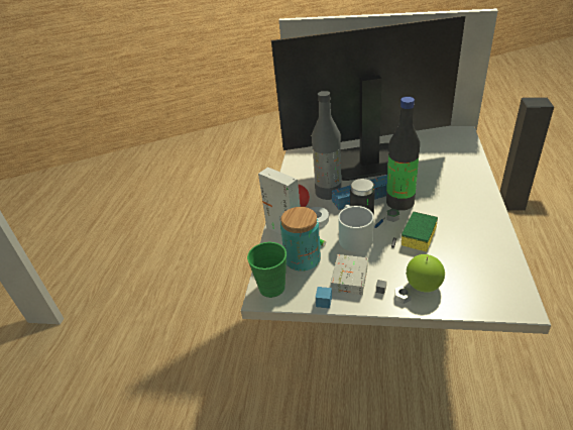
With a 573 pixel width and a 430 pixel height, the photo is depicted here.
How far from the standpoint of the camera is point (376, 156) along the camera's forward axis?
1.380m

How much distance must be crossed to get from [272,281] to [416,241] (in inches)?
14.19

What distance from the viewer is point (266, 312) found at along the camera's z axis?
3.257 ft

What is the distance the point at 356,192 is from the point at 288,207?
0.597 feet

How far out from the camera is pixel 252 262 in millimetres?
1008

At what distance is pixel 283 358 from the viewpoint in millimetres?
1852

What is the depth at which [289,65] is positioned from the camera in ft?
3.933

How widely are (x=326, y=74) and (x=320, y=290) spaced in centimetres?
59.5

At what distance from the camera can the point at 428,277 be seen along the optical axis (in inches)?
37.14

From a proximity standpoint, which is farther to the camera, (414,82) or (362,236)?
(414,82)

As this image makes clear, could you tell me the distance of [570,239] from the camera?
222.2cm

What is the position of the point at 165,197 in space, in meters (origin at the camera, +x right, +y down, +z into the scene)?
(-0.742, -0.109, 2.839)

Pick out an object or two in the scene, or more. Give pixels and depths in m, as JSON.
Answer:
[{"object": "sponge", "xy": [419, 231], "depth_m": 1.091}, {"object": "bottle", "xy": [403, 160], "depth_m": 1.125}, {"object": "block", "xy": [323, 297], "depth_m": 0.967}]

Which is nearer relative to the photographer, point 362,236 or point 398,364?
point 362,236

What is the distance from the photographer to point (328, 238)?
3.799 feet

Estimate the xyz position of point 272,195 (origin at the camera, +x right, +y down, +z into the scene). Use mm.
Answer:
(-33, -48, 1118)

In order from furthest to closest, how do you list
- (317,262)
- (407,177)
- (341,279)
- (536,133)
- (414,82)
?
(536,133)
(414,82)
(407,177)
(317,262)
(341,279)

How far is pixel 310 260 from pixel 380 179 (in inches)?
14.48
